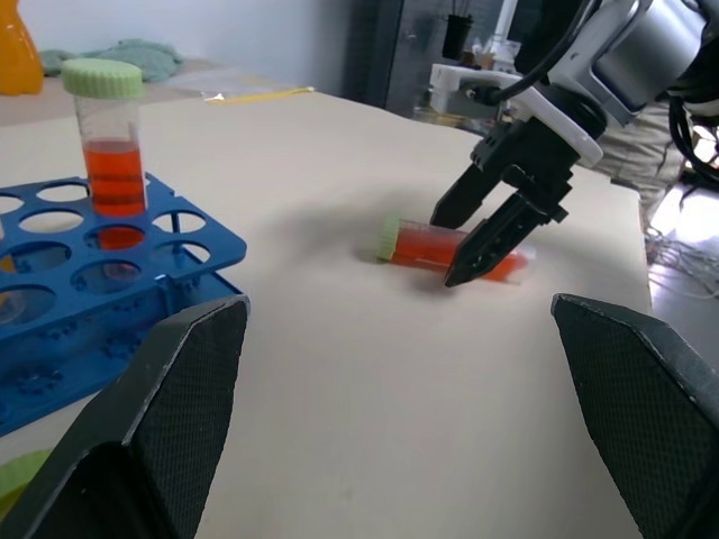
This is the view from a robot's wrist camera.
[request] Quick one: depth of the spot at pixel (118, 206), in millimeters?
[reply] 234 millimeters
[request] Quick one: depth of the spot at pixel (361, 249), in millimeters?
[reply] 335 millimeters
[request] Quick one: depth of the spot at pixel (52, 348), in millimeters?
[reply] 201 millimeters
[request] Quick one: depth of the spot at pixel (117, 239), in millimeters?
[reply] 227 millimeters
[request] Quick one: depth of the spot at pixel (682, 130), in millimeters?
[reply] 324 millimeters
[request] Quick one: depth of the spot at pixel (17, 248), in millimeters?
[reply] 203 millimeters
